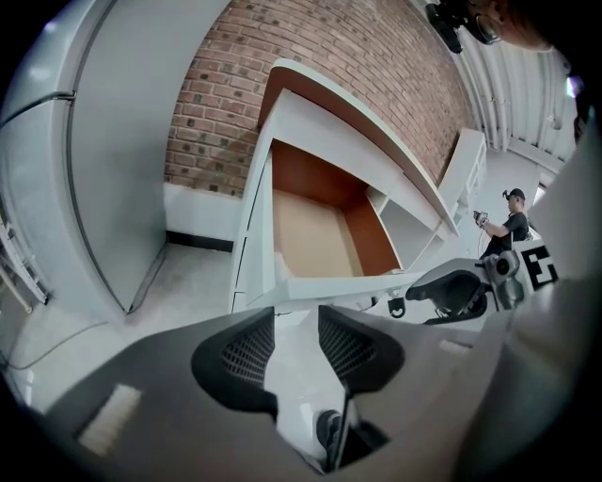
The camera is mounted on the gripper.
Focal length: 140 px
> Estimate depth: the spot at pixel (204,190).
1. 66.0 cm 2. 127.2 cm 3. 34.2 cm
1
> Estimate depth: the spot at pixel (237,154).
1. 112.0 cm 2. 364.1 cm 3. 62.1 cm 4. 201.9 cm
3
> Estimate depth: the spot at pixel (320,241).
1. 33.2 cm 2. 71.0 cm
1
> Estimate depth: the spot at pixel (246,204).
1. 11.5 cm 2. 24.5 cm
2
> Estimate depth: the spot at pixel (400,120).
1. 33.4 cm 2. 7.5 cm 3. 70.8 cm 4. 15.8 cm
3
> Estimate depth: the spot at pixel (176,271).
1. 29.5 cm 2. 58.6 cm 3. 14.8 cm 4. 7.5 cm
2
